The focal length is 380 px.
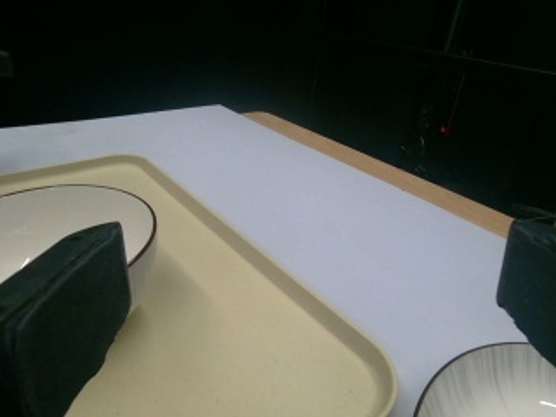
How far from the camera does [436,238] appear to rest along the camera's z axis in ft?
1.151

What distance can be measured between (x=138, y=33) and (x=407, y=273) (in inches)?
29.85

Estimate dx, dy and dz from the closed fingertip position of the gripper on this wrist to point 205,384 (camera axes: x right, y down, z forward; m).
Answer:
(-0.047, 0.085, 0.087)

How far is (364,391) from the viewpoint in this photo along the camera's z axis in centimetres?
20.5

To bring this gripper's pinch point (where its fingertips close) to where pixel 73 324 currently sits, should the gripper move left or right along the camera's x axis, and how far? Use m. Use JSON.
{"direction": "left", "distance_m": 0.044}

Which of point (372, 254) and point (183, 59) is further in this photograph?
point (183, 59)

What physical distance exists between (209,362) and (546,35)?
5.079ft

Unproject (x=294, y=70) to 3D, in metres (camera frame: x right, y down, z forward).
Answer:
(0.057, -0.481, 1.314)

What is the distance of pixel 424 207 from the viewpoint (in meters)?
0.403

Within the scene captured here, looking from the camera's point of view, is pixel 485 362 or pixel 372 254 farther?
pixel 372 254

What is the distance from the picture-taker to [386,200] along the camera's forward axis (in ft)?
1.347

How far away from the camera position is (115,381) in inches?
7.74

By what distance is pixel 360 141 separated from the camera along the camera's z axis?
1.655 metres

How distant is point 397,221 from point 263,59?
92.3 cm

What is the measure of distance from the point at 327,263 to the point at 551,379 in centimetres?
15.7

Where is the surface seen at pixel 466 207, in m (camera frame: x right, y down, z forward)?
(0.226, -0.001, 0.453)

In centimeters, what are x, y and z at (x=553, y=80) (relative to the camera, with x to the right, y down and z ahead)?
(64.4, -29.9, 87.8)

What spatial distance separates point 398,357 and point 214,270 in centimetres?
14.0

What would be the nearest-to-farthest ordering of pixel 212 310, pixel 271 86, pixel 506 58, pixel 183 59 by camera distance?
pixel 212 310 → pixel 183 59 → pixel 271 86 → pixel 506 58

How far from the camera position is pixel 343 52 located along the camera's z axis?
1.520 m

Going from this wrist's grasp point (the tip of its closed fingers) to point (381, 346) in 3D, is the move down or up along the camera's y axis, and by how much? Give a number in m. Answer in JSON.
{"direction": "down", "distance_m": 0.072}

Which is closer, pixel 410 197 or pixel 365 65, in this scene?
pixel 410 197

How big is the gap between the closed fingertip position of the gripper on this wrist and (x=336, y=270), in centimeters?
19.5

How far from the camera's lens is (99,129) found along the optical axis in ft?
1.730

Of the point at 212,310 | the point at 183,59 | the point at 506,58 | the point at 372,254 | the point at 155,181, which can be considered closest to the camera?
the point at 212,310

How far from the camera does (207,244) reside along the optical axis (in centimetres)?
31.3

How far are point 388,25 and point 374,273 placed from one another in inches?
56.07
